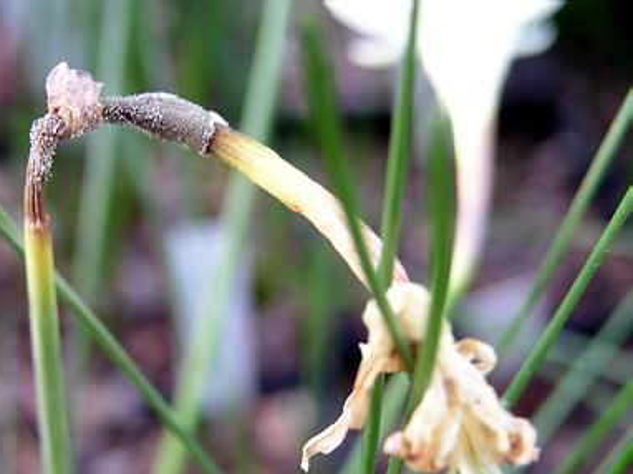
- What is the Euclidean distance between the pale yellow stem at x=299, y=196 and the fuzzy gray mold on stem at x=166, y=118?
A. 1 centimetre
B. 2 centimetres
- B.
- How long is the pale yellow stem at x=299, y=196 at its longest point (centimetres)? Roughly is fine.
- 3 centimetres
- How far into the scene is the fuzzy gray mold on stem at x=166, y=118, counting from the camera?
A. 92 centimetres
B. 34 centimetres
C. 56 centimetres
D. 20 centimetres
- D.
